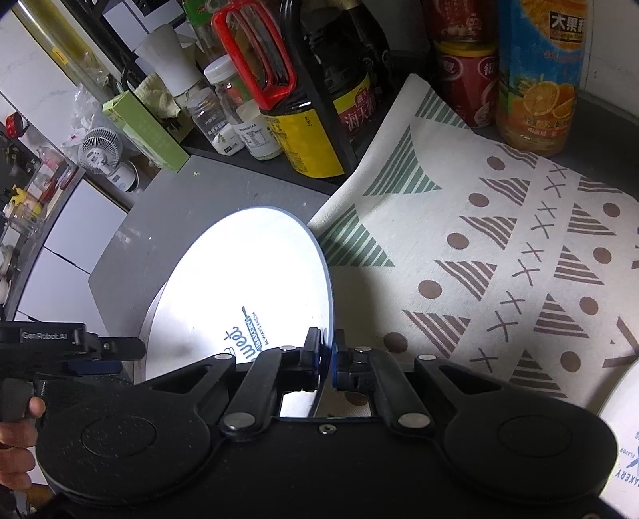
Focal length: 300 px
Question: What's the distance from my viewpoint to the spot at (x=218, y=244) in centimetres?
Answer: 20.3cm

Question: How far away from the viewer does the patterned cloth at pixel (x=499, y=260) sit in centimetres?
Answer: 19.0cm

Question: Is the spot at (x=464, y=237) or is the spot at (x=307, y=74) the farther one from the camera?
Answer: The spot at (x=464, y=237)

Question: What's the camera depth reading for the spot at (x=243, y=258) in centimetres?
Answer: 19.6cm

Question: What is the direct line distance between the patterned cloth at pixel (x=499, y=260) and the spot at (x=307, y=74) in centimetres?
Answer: 17.9cm

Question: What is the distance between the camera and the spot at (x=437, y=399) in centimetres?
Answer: 6.8cm

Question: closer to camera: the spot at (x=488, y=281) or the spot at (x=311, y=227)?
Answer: The spot at (x=488, y=281)

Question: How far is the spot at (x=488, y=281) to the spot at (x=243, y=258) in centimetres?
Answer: 17.1cm

